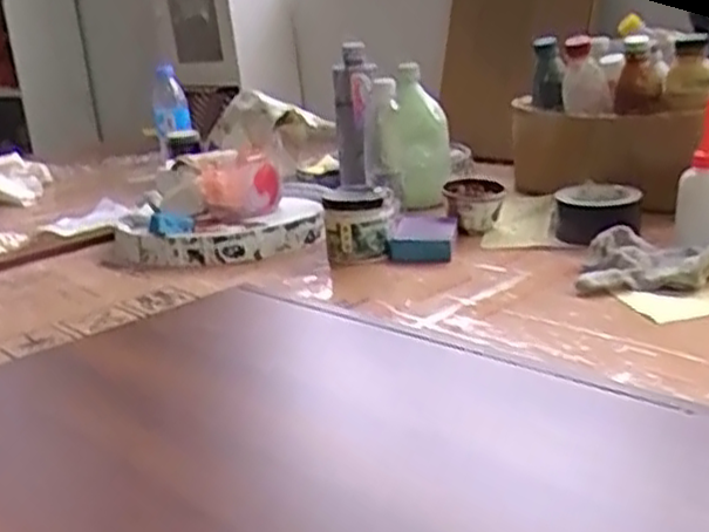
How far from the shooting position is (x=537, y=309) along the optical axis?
76.5 centimetres

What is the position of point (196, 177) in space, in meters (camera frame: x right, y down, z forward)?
(-0.212, -0.119, 1.098)

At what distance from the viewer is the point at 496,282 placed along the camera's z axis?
840 millimetres

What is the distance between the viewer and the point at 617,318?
2.392 ft

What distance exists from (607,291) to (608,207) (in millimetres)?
165

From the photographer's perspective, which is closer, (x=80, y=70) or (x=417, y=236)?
(x=417, y=236)

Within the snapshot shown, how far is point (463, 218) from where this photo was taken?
0.990m

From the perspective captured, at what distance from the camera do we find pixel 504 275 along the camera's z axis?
0.846 meters

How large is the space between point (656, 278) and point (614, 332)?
10.6cm

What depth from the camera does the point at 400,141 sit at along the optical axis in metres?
1.101

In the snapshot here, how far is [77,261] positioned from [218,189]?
19.5cm

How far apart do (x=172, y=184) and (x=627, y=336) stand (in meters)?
0.682

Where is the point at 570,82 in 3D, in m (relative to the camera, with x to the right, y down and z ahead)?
(0.267, -0.227, 0.998)

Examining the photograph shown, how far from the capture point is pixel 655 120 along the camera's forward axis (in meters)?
0.897

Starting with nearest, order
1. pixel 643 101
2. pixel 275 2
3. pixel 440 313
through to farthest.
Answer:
pixel 440 313 < pixel 643 101 < pixel 275 2

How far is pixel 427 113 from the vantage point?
1.054 metres

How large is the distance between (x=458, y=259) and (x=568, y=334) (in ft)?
0.764

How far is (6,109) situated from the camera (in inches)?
88.81

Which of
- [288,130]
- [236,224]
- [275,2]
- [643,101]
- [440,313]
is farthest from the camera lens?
[275,2]

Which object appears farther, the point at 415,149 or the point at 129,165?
the point at 129,165

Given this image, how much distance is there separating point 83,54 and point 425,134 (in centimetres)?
143.9

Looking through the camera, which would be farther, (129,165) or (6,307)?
(129,165)

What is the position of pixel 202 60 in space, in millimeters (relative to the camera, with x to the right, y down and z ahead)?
(-313, -423, 1682)
